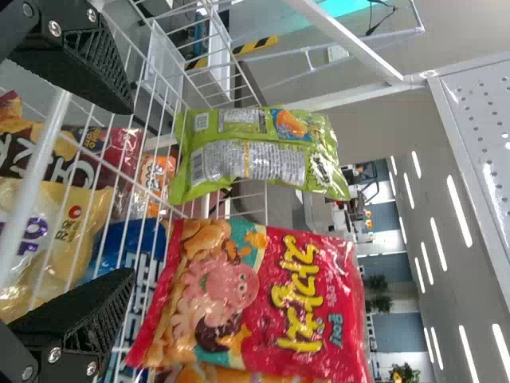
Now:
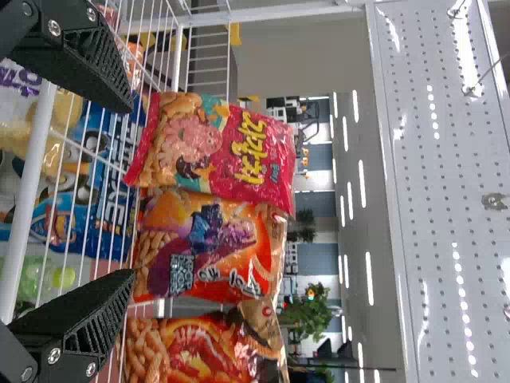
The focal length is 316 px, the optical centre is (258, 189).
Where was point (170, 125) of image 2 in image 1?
[189, 271]
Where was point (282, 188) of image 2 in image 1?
[350, 354]
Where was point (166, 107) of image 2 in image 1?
[187, 243]
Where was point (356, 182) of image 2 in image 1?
[431, 241]
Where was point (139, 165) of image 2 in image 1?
[149, 333]
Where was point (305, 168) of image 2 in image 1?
[370, 231]
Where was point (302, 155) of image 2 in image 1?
[365, 217]
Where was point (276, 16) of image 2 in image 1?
[316, 108]
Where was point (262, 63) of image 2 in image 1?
hidden
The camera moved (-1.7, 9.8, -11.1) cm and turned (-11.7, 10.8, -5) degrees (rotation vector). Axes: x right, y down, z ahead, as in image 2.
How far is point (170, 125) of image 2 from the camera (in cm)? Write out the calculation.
Match in image 1: (189, 271)
Lens distortion: small
Corrected for the turn = (189, 271) rotated by (11.7, -10.8, 5) degrees = (122, 198)
Disparity in y = 198 - 125 = 73 px
Pixels from centre = 198 - 189 = 9 px
Depth = (focal length * move down - pixels from centre * move ahead) / disparity = (316 * 9.8 - 9 * (-11.1)) / 73 = (3096.8 - (-99.9)) / 73 = 3196.7 / 73 = 43.8 cm
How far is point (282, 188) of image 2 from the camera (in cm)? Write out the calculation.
Match in image 1: (350, 354)
Lens distortion: small
Corrected for the turn = (350, 354) rotated by (11.7, -10.8, 5) degrees = (273, 279)
Disparity in y = 279 - 188 = 91 px
Pixels from centre = 279 - 189 = 90 px
Depth = (focal length * move down - pixels from centre * move ahead) / disparity = (316 * 9.8 - 90 * (-11.1)) / 91 = (3096.8 - (-999)) / 91 = 4095.8 / 91 = 45.0 cm
